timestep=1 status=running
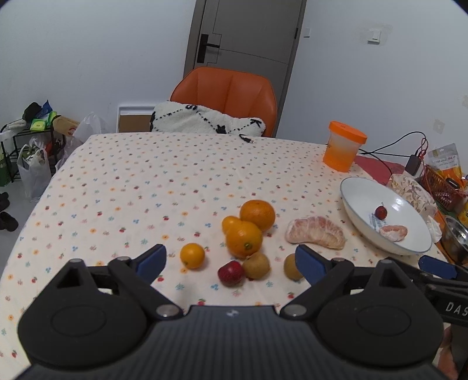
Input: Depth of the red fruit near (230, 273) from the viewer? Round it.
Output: 0.19 m.
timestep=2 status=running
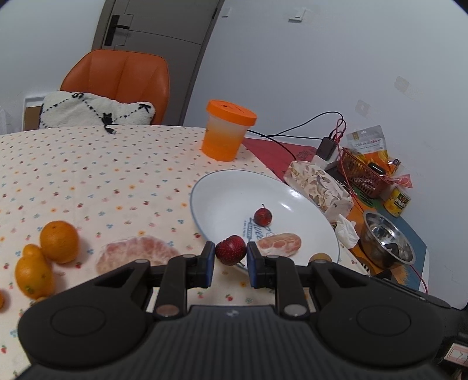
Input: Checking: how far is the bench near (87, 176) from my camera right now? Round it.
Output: 0.27 m.
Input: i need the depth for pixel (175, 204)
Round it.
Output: 0.29 m.
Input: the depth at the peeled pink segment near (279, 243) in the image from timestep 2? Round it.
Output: 0.25 m.
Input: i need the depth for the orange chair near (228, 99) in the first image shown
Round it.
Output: 0.93 m.
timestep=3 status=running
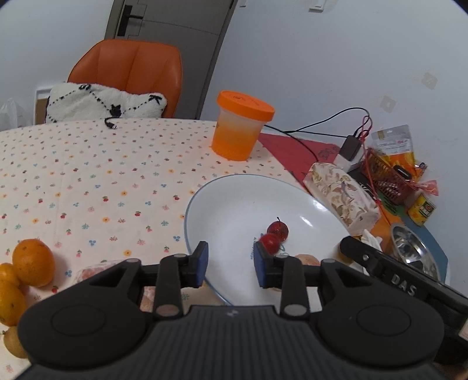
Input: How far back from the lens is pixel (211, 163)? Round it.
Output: 0.36 m.
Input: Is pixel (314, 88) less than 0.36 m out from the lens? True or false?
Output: False.
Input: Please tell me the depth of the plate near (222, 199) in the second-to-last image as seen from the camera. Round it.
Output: 0.31 m.
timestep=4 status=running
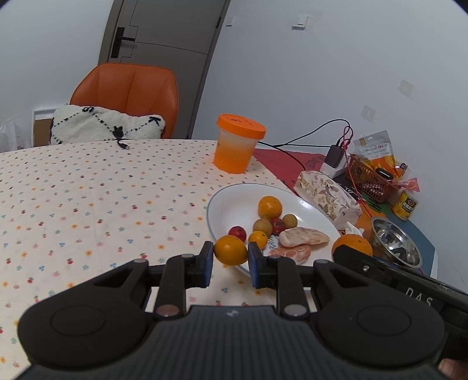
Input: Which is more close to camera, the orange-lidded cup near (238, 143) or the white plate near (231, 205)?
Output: The white plate.
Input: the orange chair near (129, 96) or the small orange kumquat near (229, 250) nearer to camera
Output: The small orange kumquat.
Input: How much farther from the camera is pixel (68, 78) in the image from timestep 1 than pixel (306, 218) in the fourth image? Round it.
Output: 0.79 m.
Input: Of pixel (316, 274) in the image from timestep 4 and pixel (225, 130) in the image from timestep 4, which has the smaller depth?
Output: Pixel (316, 274) in the image from timestep 4.
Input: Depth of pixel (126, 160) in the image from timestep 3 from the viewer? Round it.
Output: 0.29 m.
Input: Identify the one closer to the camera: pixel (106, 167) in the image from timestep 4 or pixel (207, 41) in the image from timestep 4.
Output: Pixel (106, 167) in the image from timestep 4.
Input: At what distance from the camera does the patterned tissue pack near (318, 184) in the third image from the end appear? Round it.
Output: 0.38 m.
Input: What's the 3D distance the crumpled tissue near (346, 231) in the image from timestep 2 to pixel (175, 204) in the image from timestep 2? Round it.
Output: 0.27 m.
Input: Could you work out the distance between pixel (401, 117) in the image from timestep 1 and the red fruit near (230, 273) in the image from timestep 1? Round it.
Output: 1.09 m.
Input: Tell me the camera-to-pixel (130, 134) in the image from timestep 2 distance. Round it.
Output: 0.41 m.
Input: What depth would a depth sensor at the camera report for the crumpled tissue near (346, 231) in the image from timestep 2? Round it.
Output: 0.32 m.
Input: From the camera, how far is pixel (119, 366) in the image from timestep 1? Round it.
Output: 0.03 m.
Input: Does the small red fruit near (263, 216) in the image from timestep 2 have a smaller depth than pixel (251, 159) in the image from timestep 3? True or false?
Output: True.
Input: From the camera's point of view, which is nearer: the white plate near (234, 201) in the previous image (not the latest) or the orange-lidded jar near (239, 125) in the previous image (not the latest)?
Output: The white plate.
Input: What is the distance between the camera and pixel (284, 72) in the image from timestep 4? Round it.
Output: 1.00 m.
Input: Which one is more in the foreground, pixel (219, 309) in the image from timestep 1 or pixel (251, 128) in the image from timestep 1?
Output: Pixel (219, 309) in the image from timestep 1.
